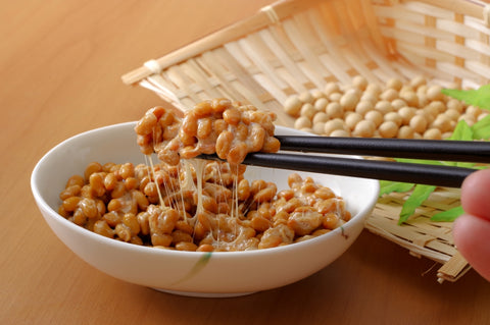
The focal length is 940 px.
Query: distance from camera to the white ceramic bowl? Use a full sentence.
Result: The camera is separated from the white ceramic bowl by 13.6 in.
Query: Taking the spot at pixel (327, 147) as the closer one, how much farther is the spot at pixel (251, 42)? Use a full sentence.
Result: The depth gap between the spot at pixel (327, 147) and the farther spot at pixel (251, 42) is 8.9 in.
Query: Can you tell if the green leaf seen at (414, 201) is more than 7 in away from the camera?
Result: yes
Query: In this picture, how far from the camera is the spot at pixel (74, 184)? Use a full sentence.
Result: From the lens, the spot at pixel (74, 184) is about 16.1 in away.
